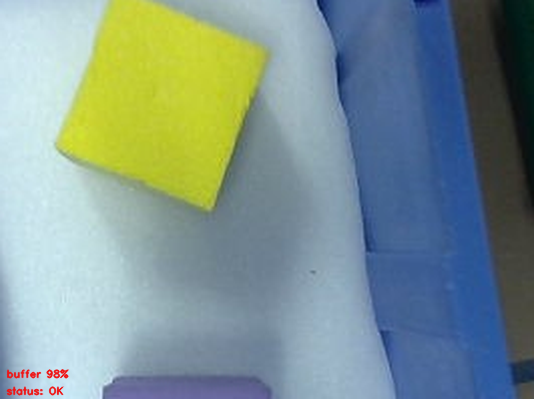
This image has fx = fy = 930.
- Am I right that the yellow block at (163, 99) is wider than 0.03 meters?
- Yep.
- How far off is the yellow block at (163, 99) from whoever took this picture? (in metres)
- The distance from the camera to the yellow block at (163, 99) is 0.334 meters.
